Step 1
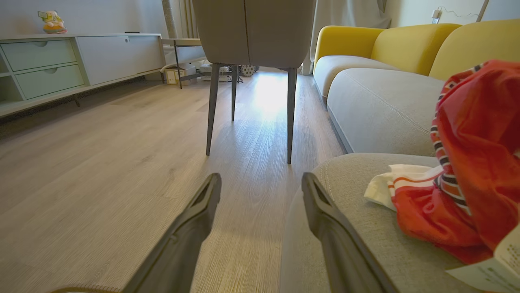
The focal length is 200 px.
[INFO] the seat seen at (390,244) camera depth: 6.4 inches
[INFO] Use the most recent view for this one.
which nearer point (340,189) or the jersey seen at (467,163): the jersey seen at (467,163)
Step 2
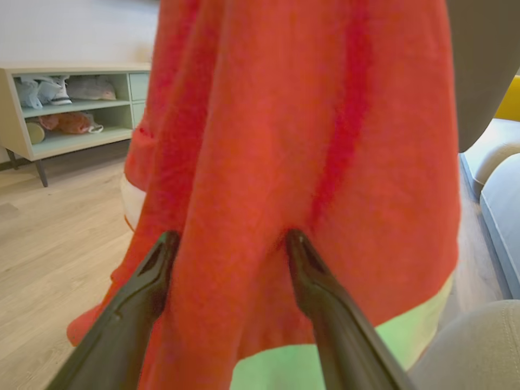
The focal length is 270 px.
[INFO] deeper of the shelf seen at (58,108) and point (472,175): point (472,175)
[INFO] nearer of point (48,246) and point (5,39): point (48,246)
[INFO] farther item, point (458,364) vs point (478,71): point (478,71)
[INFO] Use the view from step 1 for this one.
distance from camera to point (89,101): 64.9 inches
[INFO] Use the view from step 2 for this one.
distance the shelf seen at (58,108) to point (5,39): 17.3 inches
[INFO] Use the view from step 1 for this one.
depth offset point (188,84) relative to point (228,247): 72.2 inches
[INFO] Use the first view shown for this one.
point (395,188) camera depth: 7.3 inches
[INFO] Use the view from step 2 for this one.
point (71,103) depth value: 48.3 inches
